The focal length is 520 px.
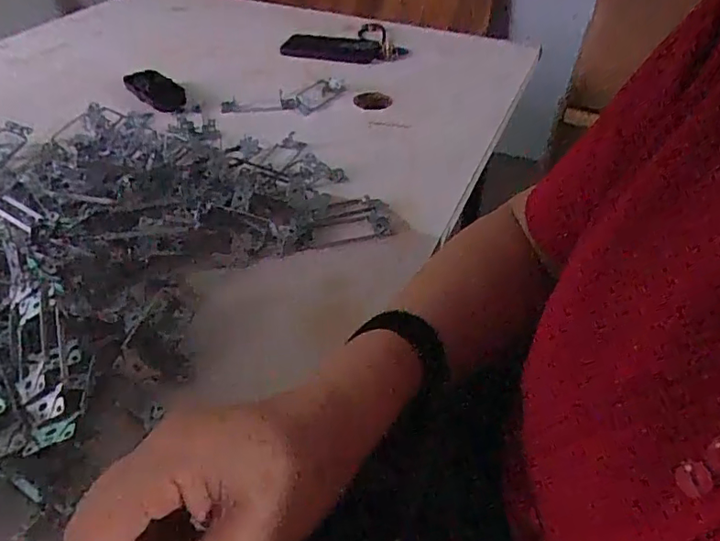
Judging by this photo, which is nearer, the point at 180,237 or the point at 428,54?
the point at 180,237

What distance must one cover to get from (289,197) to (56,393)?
302mm

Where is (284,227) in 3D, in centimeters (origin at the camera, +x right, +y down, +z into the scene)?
(-7.7, -4.3, 53.3)

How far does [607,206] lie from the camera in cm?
36.9

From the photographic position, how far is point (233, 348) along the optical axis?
1.441ft

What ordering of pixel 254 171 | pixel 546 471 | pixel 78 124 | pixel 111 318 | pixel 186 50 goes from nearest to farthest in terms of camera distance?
pixel 546 471 → pixel 111 318 → pixel 254 171 → pixel 78 124 → pixel 186 50

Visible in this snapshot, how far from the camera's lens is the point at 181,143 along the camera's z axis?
0.665 metres

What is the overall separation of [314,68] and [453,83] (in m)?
0.225

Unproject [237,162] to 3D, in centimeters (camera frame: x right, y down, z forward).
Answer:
(-13.4, -11.8, 57.5)

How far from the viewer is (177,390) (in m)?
0.406

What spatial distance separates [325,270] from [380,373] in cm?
24.7

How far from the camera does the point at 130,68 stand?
1086 millimetres

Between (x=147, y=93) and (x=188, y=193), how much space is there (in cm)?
30.0

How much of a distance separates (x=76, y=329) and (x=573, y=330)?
1.205 feet

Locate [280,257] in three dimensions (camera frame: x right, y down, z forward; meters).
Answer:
(-0.078, -0.013, 0.518)

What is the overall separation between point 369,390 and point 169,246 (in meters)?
0.306

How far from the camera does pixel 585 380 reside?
0.373 m

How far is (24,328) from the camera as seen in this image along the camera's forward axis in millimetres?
383

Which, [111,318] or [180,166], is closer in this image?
[111,318]

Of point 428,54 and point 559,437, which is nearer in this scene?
point 559,437

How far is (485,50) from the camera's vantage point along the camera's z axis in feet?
2.879

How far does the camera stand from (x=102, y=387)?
38.1 centimetres

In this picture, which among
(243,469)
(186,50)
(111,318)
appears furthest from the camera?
(186,50)
